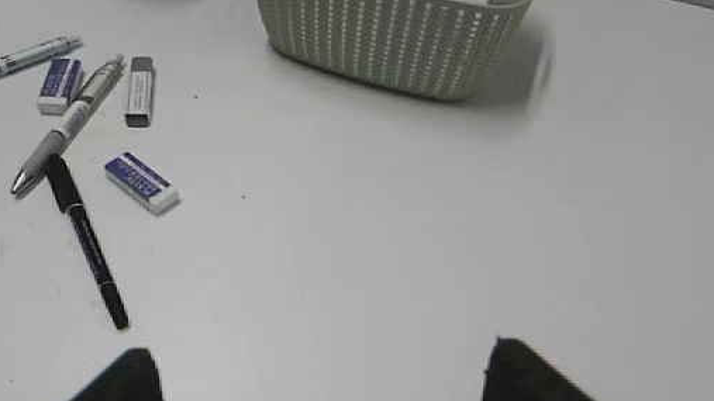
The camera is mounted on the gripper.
Q1. If the hand sits mid-frame, which side of it, right or left, has less room to spare because of the eraser?
A1. left

Q2. If only the gripper can be moved, which way, right or left, should it go in the camera image to line up with the eraser?
A2. left

